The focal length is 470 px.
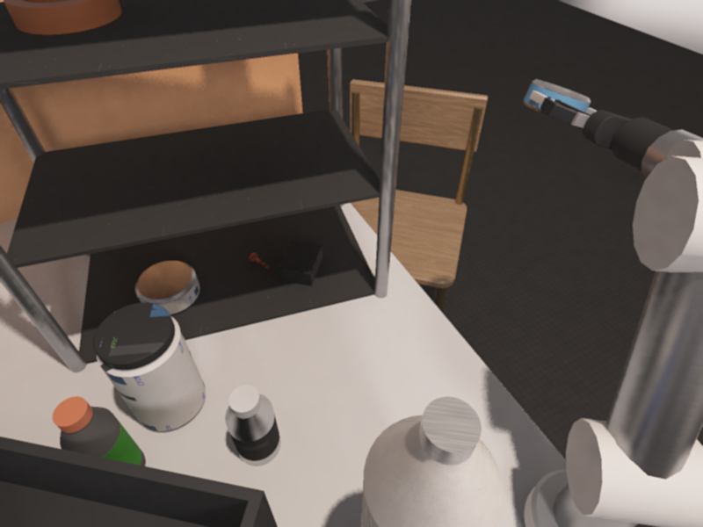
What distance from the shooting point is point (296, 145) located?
0.653 metres

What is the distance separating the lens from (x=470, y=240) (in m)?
2.189

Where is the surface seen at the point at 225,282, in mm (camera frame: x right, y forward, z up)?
(-195, 720, -29)

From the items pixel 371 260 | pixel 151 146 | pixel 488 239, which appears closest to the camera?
pixel 151 146

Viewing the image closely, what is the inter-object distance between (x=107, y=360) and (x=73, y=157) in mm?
328

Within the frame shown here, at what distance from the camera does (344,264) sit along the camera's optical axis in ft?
2.450

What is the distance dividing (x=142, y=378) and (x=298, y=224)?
0.409m

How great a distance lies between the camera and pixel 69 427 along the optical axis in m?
0.422

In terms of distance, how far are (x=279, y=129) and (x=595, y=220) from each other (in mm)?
2065

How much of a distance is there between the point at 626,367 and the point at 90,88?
2.743 ft

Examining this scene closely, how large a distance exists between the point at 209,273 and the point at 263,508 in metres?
0.413

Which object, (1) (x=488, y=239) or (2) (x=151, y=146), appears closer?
(2) (x=151, y=146)

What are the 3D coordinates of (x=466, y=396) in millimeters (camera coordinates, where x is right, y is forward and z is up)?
(145, 589, -169)

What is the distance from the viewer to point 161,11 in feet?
1.621

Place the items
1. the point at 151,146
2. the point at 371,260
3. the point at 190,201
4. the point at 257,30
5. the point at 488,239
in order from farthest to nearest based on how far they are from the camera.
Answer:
the point at 488,239 → the point at 371,260 → the point at 151,146 → the point at 190,201 → the point at 257,30

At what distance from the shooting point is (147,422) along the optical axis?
1.770 ft

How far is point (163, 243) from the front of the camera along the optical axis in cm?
78.3

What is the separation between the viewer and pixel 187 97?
84.0cm

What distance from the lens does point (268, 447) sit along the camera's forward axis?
0.508m

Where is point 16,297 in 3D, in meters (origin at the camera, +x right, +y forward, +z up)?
(-0.364, 0.505, -0.037)

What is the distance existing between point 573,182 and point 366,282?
86.37 inches

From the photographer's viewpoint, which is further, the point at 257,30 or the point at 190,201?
the point at 190,201
